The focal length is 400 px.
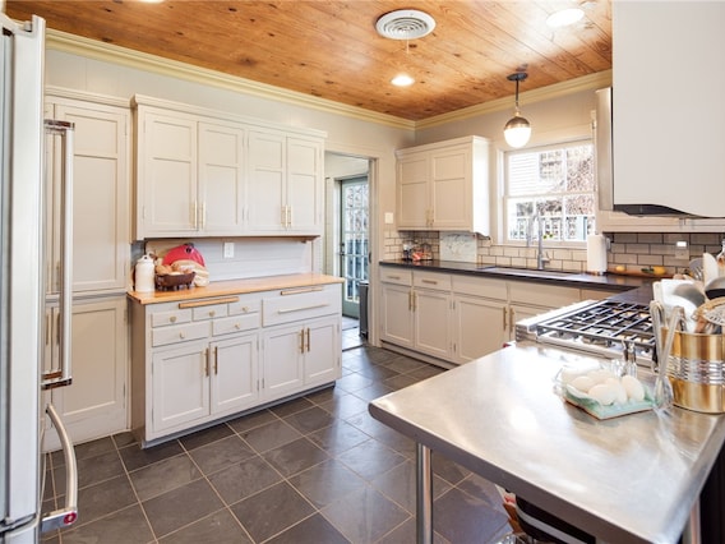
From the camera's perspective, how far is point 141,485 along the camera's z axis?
214 cm

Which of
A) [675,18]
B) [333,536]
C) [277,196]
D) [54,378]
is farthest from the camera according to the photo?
[277,196]

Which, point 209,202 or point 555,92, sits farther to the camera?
point 555,92

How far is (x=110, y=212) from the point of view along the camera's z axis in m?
2.63

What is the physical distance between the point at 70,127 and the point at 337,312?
7.97ft

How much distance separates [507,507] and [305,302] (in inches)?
86.5

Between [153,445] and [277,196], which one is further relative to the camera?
[277,196]

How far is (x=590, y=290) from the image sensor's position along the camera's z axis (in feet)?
9.44

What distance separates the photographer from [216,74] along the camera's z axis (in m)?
3.26

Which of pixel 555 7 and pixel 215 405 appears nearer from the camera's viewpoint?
pixel 555 7

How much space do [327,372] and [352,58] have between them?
2.47 metres

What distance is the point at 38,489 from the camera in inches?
38.0

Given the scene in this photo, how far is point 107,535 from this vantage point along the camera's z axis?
177 cm

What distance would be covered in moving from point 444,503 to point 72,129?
7.17 ft

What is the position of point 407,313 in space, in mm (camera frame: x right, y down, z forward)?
(485, 445, 4305)

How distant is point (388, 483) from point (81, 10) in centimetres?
321

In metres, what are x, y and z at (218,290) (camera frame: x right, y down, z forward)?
(-0.99, 0.13, 2.76)

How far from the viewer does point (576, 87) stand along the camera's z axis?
137 inches

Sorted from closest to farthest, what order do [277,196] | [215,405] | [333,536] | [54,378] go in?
1. [54,378]
2. [333,536]
3. [215,405]
4. [277,196]

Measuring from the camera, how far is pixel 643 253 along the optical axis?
10.5 feet

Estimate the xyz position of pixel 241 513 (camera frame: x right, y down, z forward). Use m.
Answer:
(-0.58, 1.15, 1.92)

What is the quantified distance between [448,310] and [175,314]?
2.41 metres

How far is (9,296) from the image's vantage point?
87 centimetres
